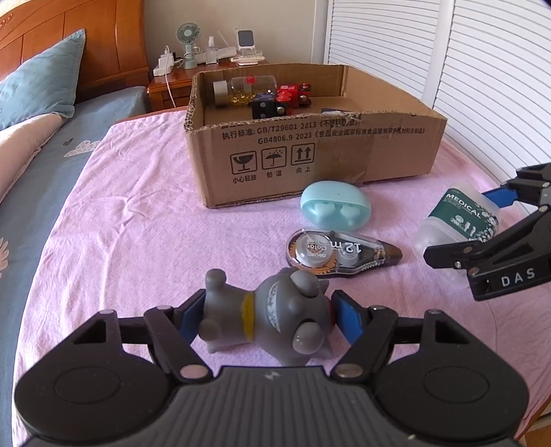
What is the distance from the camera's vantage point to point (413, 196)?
24.3 cm

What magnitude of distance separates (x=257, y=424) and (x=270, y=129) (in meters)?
0.177

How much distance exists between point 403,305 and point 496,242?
7.7cm

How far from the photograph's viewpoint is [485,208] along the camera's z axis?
171mm

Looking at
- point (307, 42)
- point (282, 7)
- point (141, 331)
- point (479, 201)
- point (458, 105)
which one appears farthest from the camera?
point (307, 42)

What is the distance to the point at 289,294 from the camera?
0.118 metres

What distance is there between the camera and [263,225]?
21.0 cm

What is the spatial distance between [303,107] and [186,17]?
0.989 meters

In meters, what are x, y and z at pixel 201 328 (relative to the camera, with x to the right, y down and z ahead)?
(-0.035, 0.049, 0.113)

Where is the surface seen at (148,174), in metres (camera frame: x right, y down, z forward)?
(-0.136, -0.053, 0.258)

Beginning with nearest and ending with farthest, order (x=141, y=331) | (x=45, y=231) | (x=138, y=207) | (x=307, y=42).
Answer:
(x=141, y=331) < (x=138, y=207) < (x=45, y=231) < (x=307, y=42)

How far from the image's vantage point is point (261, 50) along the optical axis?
3.295 feet

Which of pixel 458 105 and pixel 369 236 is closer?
pixel 369 236

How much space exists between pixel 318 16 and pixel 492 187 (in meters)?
1.191

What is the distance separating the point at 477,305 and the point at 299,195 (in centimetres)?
18.2

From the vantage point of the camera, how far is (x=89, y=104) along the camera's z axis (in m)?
0.731

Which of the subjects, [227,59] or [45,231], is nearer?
[45,231]

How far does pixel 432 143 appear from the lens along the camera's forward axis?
22.8 cm

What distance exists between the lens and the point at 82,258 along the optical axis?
18.0 centimetres

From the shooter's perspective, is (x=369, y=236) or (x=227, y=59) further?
(x=227, y=59)

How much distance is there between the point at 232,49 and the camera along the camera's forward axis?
0.958 m

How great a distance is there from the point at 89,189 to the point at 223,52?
38.90 inches

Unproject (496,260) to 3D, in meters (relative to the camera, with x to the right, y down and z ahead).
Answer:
(0.116, 0.018, 0.101)
